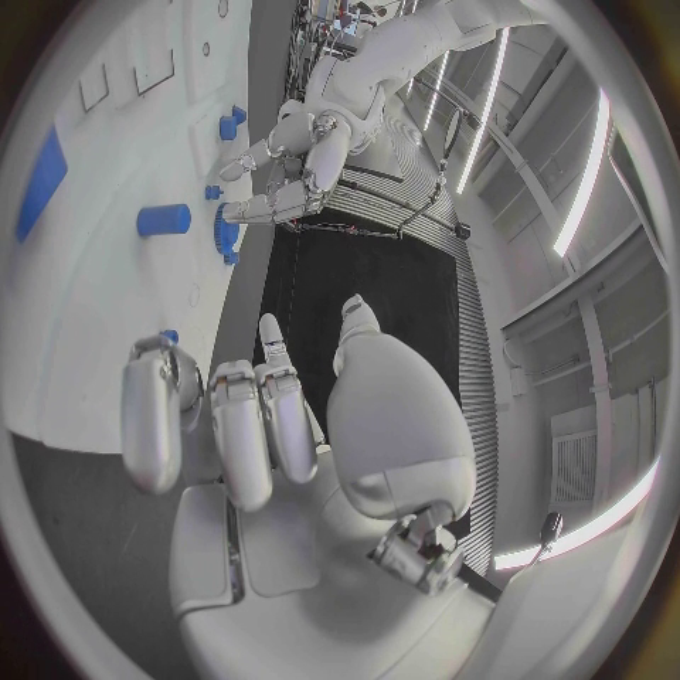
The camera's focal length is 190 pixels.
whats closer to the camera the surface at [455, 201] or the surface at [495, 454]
surface at [495, 454]
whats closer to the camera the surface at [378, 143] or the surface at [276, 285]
surface at [378, 143]
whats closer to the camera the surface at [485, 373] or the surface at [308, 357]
surface at [308, 357]
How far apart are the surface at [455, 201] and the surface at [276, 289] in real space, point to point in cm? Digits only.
248.0
